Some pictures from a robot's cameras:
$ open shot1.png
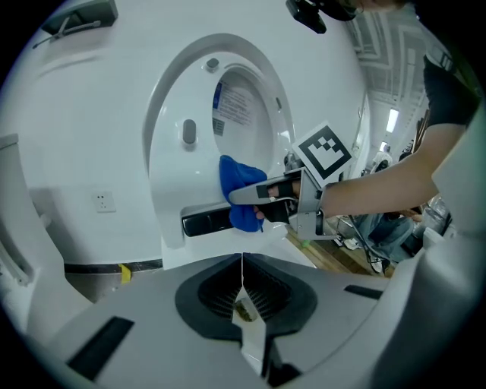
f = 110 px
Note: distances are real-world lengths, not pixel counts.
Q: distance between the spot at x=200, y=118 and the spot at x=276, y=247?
14.4 inches
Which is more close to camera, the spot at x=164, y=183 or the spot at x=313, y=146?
the spot at x=313, y=146
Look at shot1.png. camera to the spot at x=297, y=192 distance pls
6.1 inches
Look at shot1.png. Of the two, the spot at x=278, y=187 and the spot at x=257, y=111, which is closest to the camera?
the spot at x=278, y=187
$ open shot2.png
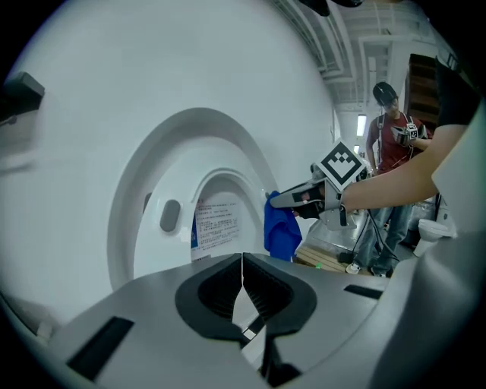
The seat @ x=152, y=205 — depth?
4.6 inches
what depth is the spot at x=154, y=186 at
6.0 inches
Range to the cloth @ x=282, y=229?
9.9 inches
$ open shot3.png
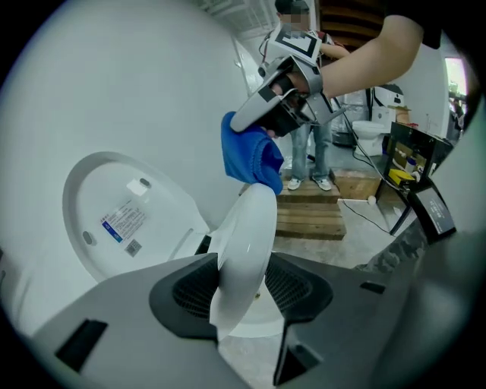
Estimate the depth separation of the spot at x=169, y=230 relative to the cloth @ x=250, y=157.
10.3 inches
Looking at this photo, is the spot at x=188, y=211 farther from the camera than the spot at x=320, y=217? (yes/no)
no
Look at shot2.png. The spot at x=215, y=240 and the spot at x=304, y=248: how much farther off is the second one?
34.7 inches
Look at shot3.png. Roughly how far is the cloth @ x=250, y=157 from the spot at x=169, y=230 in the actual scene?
17.7 inches
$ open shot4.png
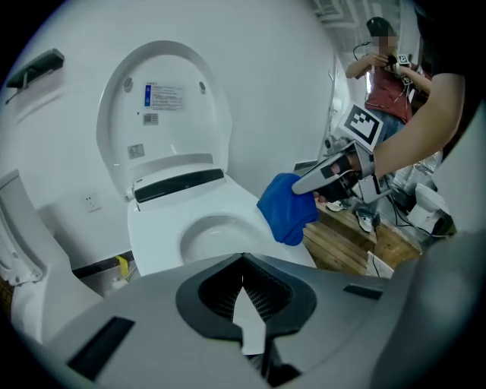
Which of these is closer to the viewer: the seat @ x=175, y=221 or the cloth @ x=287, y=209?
the cloth
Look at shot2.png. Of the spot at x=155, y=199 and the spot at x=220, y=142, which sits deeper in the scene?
the spot at x=220, y=142
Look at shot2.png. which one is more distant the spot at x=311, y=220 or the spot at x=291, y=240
the spot at x=311, y=220
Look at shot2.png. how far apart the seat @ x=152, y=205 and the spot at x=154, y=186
2.0 inches
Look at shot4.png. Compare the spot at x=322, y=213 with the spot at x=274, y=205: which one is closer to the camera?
the spot at x=274, y=205
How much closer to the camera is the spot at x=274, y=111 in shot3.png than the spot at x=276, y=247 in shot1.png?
6.0 inches
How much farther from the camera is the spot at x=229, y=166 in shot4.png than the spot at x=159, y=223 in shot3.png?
12.9 inches
